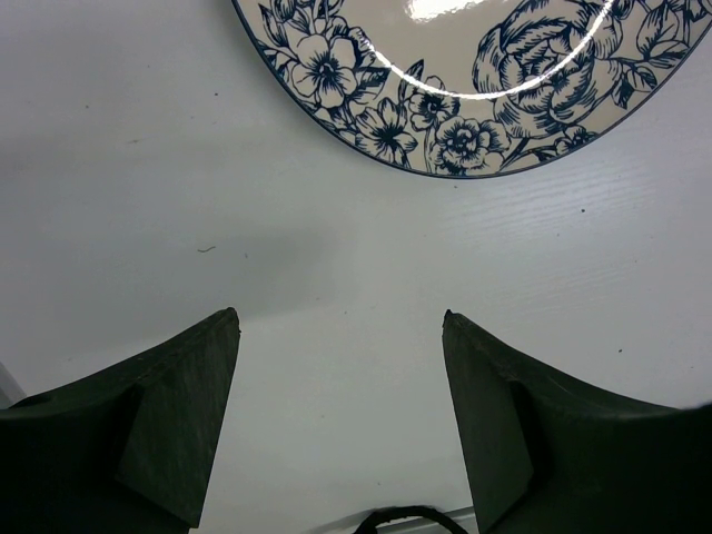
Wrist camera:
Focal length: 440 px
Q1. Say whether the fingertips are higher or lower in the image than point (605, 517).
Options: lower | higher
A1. higher

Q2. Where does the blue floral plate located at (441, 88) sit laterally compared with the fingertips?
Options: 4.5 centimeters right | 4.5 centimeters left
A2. 4.5 centimeters right

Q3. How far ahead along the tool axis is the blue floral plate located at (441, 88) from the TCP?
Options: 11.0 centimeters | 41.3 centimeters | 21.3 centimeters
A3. 11.0 centimeters

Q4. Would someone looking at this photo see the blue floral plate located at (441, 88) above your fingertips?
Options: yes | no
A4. yes

